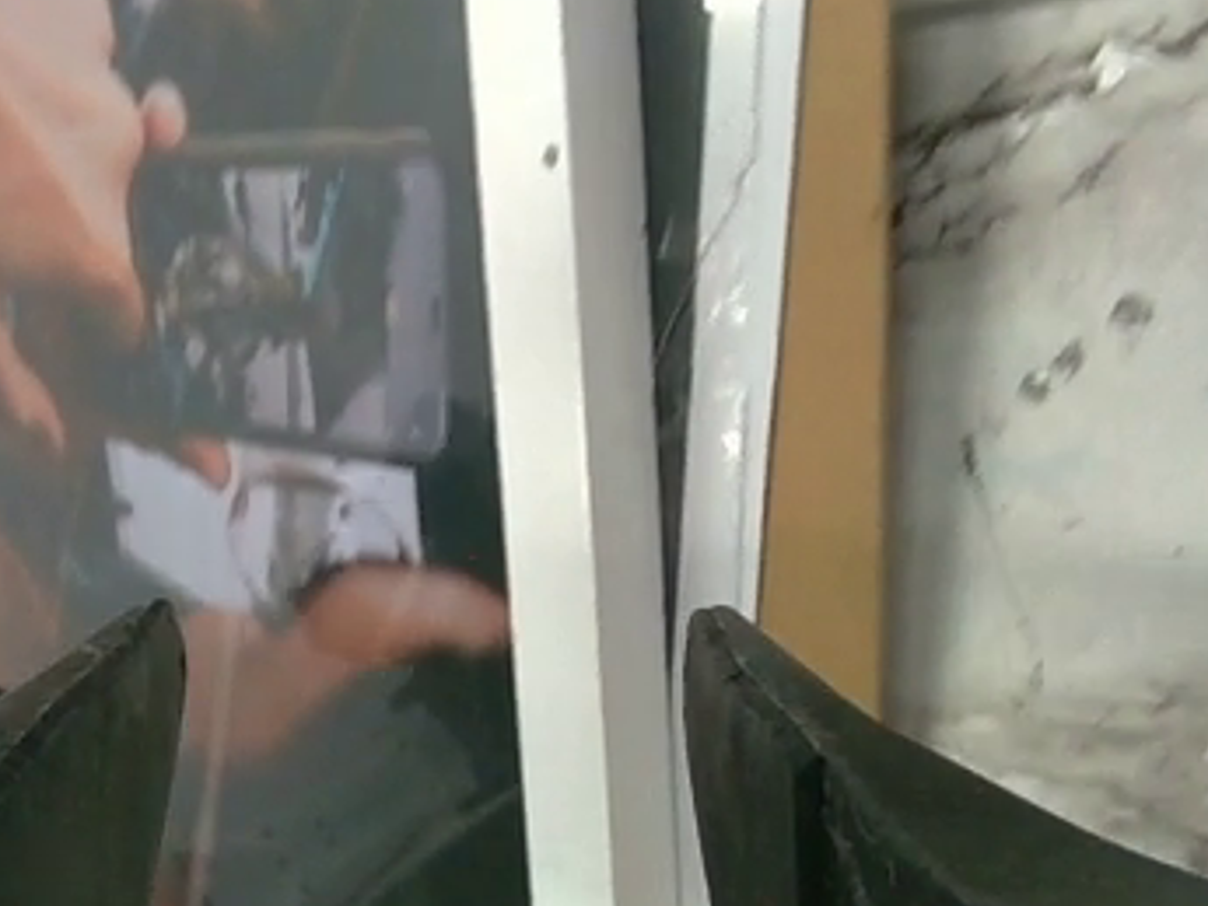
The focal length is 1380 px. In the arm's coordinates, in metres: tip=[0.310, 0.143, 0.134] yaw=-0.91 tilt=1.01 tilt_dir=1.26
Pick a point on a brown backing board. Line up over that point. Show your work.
Brown backing board: pixel (831, 386)
Going straight down, the gripper lands at: (874, 525)
Offset right in the picture ~ -0.005 m
Offset up in the picture ~ 0.023 m
Picture right, in the arm's axes = (cos(yaw), sin(yaw)) = (cos(-0.91), sin(-0.91)) = (0.614, -0.790)
Picture up, in the arm's axes = (-sin(yaw), cos(yaw)) = (0.790, 0.614)
Move = offset right * picture right + offset up * picture up = -0.005 * (0.614, -0.790) + 0.023 * (0.790, 0.614) = (0.015, 0.018) m
Target = tip + move = (0.310, 0.143) + (0.015, 0.018) = (0.325, 0.161) m
Distance to move = sqrt(0.015**2 + 0.018**2) = 0.023 m
Lined up already (within 0.02 m)? 0.023 >= 0.02, so no
